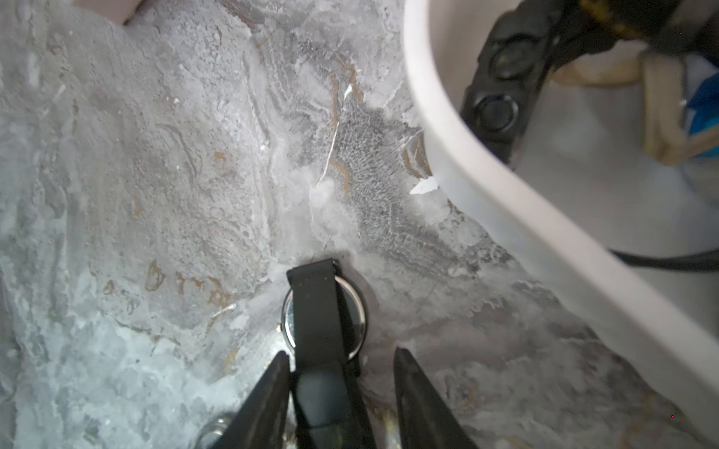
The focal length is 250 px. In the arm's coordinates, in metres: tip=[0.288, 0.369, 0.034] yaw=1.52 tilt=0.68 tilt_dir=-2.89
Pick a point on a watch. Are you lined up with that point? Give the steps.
Watch: at (323, 311)
Where the gripper would land if lowered vertically: (346, 364)
Offset right in the image: about -0.009 m
Offset up in the image: about 0.018 m
Image right, in the arm's axes = (cos(yaw), sin(yaw)) = (cos(1.52), sin(1.52)) = (0.051, 0.999)
Image up, in the arm's axes = (-sin(yaw), cos(yaw)) = (-0.999, 0.051)
Move = offset right * image right + offset up * image up = -0.009 * (0.051, 0.999) + 0.018 * (-0.999, 0.051) = (-0.018, -0.008) m
Target = tip + move = (0.288, 0.369) + (-0.018, -0.008) = (0.270, 0.361) m
Distance to move = sqrt((-0.018)^2 + (-0.008)^2) = 0.01970 m
Lined up (within 0.02 m)? 0.01970 < 0.02, so yes
